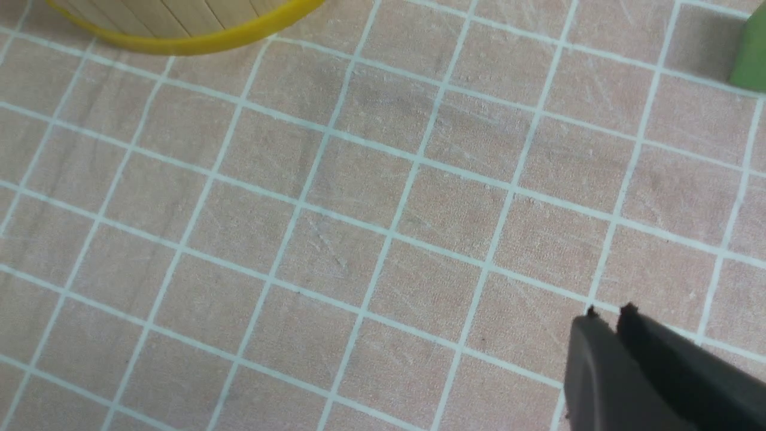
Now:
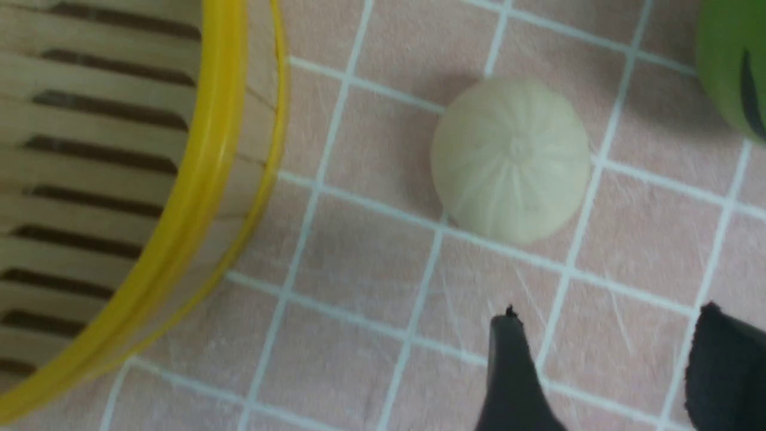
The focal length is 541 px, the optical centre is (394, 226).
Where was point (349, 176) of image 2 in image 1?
out of view
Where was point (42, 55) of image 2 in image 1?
out of view
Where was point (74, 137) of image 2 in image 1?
out of view
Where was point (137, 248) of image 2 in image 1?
out of view
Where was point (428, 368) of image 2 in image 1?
[484, 50]
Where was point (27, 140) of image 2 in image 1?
out of view
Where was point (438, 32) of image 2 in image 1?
out of view
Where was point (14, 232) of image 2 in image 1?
out of view
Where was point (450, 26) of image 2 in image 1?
out of view
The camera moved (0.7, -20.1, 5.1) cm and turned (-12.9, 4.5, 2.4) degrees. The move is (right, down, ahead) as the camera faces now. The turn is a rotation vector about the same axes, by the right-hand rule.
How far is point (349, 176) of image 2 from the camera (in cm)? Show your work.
Same point in image 1: out of view, so can't triangulate
Estimated depth ≈ 20.0 cm
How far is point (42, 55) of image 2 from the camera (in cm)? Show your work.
Same point in image 1: out of view, so can't triangulate
Estimated depth ≈ 17.6 cm
